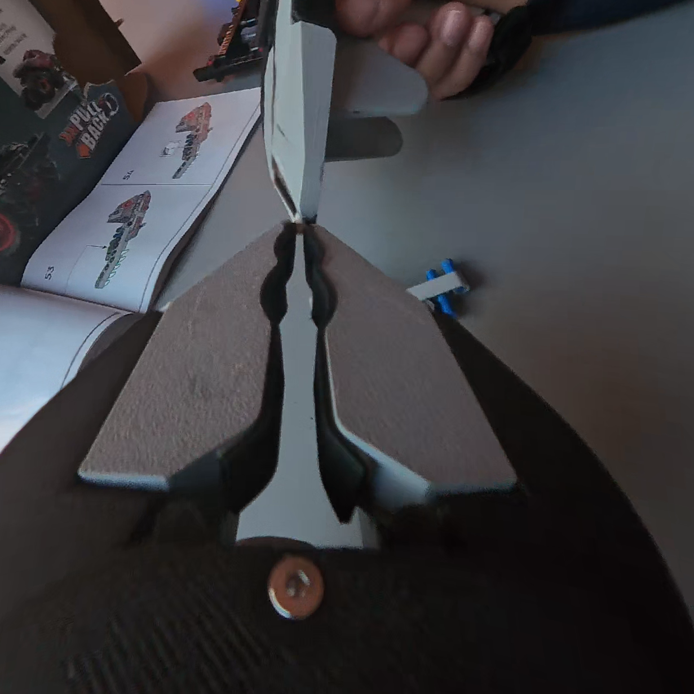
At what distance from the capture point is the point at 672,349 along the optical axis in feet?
0.536

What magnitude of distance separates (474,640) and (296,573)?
1.9 centimetres

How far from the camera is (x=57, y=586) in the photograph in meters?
0.053

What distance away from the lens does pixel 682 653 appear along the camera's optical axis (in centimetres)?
5.9

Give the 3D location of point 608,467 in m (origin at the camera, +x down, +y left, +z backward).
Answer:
(0.033, -0.078, -0.156)

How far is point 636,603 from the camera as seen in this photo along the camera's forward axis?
62mm

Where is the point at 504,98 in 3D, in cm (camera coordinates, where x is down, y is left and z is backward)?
(-13.5, -8.3, -23.2)

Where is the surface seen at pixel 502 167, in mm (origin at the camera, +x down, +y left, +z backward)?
(-89, -74, -214)

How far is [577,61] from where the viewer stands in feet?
0.746

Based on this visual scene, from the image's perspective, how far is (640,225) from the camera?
0.183 m

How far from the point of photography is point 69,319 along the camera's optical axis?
9.11 inches

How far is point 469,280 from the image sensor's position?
0.639 feet

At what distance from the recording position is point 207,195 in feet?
0.884

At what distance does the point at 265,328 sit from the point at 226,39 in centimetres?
34.7

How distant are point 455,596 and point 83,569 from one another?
0.043 m
